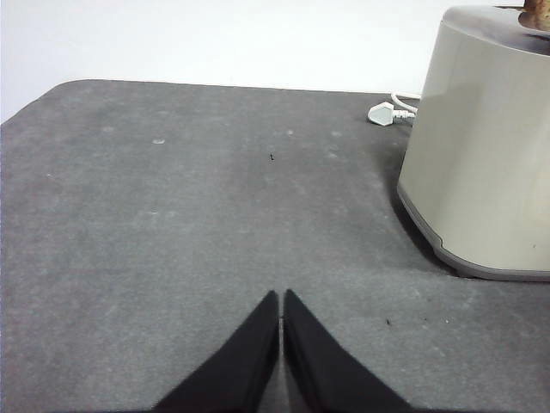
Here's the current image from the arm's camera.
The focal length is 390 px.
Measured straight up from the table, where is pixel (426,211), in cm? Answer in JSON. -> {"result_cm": 3.7}
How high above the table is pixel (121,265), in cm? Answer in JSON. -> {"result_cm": 0.0}
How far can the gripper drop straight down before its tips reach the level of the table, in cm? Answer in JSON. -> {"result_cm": 11.9}
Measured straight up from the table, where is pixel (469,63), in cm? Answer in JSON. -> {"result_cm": 15.6}
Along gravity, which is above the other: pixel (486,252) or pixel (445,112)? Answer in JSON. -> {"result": "pixel (445,112)"}
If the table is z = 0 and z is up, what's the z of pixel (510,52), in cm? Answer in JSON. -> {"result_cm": 17.0}
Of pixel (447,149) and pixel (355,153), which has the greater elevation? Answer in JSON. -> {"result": "pixel (447,149)"}
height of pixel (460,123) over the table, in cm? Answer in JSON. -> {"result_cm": 11.7}
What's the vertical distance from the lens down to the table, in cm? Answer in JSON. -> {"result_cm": 21.1}
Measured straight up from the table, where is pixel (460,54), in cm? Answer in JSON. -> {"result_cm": 15.9}
